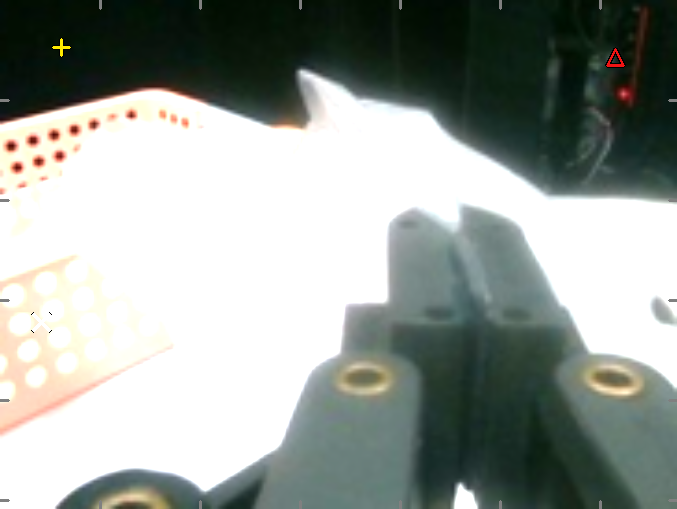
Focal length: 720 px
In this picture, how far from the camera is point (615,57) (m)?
1.929
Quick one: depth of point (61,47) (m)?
1.103
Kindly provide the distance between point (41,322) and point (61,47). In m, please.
0.882
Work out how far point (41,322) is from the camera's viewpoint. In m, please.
0.339
